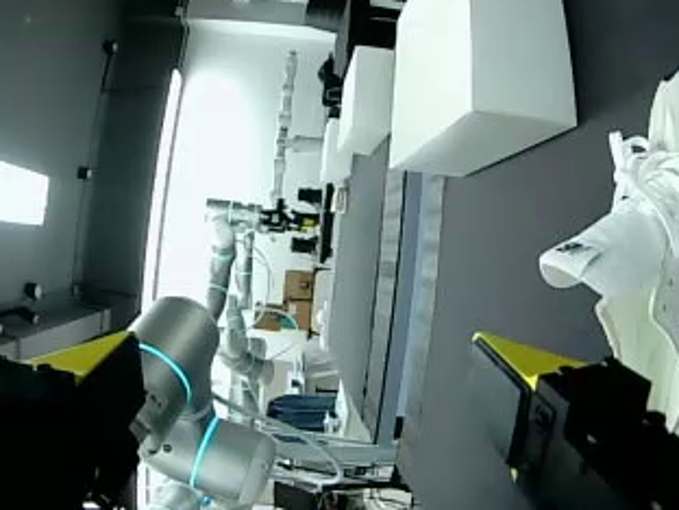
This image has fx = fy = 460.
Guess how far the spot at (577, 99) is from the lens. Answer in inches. About 18.1 in.
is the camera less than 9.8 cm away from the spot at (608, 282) No
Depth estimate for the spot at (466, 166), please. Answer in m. Around 0.728 m.
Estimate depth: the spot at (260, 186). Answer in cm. It's about 450.1 cm away.
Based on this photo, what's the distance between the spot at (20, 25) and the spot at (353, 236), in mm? Looks like 3115 mm.
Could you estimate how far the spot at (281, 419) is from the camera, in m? The camera is 3.570 m from the spot at (281, 419).
